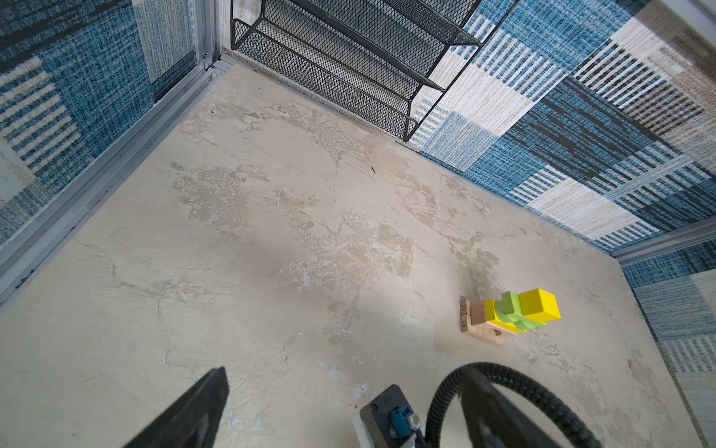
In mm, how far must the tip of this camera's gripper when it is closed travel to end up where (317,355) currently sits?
241

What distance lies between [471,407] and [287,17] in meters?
0.560

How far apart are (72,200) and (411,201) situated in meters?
0.514

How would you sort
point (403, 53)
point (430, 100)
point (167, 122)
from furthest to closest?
1. point (430, 100)
2. point (403, 53)
3. point (167, 122)

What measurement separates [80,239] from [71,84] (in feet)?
0.568

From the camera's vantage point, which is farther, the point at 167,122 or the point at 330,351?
the point at 167,122

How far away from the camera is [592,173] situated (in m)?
0.585

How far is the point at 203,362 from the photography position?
0.263m

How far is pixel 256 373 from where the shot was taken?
27.6 cm

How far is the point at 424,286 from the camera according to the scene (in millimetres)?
417

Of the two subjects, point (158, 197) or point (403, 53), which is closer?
point (158, 197)

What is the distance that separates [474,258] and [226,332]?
445 millimetres

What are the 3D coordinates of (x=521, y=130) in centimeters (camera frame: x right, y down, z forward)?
(38.6, -17.5, 54.3)

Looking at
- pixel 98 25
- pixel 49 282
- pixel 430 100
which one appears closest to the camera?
pixel 49 282

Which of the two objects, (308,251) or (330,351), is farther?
(308,251)

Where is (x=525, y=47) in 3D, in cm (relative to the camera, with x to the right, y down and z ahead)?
(31.8, -27.5, 43.5)

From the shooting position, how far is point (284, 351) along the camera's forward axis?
0.296 meters

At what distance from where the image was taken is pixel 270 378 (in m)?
0.279

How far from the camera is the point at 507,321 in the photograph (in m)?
0.360

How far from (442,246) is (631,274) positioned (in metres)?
0.689

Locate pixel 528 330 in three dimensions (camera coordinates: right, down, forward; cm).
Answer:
(34.1, 19.6, 46.0)

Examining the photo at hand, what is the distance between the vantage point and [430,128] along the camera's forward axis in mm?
576

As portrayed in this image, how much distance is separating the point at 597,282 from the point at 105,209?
0.987m

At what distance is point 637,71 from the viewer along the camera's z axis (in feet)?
1.412

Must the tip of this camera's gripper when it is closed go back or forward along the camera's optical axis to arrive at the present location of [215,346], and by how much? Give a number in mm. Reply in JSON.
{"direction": "forward", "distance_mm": 179}

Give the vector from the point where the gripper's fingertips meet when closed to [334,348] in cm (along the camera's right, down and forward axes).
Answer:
(-1.1, 10.6, 22.5)

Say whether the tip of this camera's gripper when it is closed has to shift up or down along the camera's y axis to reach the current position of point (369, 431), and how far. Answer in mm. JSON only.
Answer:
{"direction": "down", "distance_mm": 101}
